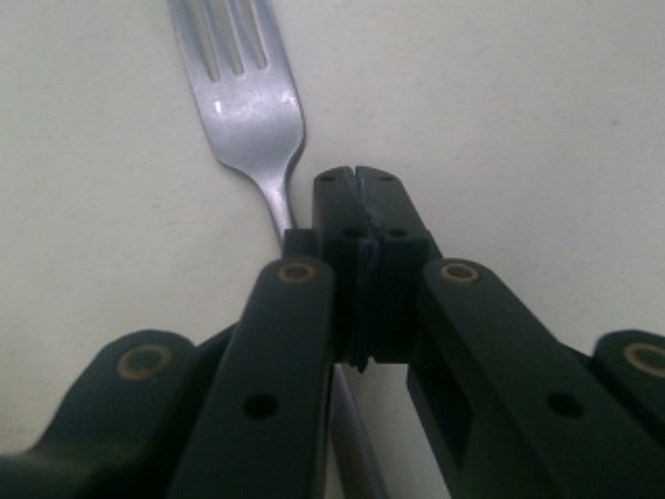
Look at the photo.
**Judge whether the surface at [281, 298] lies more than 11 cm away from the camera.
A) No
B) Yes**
A

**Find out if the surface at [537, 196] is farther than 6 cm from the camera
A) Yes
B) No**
A

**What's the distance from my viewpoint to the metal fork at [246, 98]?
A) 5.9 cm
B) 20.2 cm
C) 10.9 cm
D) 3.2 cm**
C

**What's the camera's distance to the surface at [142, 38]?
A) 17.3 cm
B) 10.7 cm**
B

